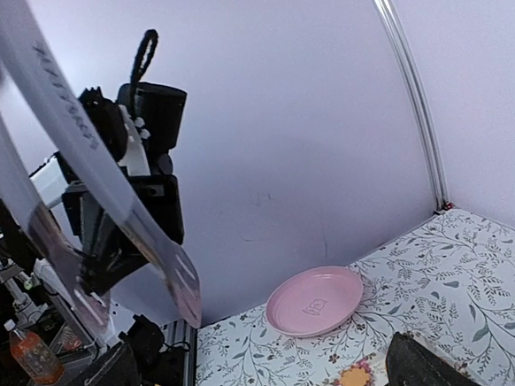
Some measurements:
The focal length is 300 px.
Along the tool axis, the tan flower-shaped cookie at pixel <353, 380> sits beyond the tool tip by 15.7 cm.
To line the gripper up with the tan flower-shaped cookie at pixel <353, 380> in its own frame, it must move 28.5 cm down.
Measured against the claw, the tan flower-shaped cookie at pixel <353, 380> lies right.
